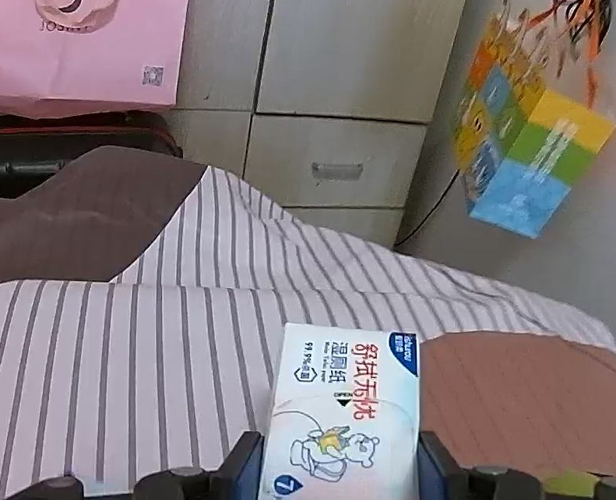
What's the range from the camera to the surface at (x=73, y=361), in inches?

9.4 in

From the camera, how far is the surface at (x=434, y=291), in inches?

14.2 in

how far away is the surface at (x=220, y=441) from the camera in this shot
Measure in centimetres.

22.1 cm

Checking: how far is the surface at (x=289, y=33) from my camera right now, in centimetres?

90.3 cm

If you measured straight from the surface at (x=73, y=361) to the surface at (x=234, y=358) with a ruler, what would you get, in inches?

2.9 in

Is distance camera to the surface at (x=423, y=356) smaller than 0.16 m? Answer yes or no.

No

